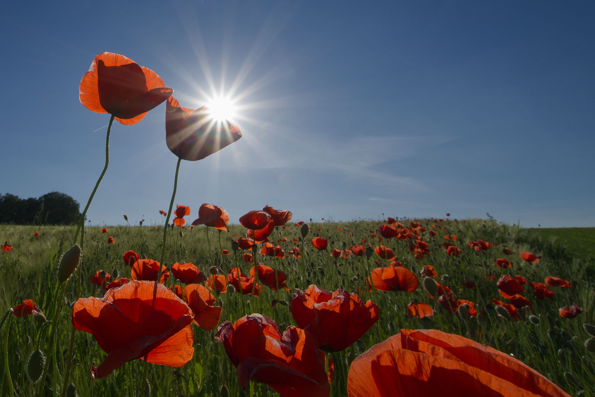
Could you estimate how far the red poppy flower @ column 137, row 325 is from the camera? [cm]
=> 17.7 cm.
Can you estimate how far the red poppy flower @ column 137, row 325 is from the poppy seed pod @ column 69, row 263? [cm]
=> 6.1 cm.
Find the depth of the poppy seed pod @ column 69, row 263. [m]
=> 0.200 m.
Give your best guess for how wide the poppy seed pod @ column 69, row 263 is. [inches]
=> 0.4 in.
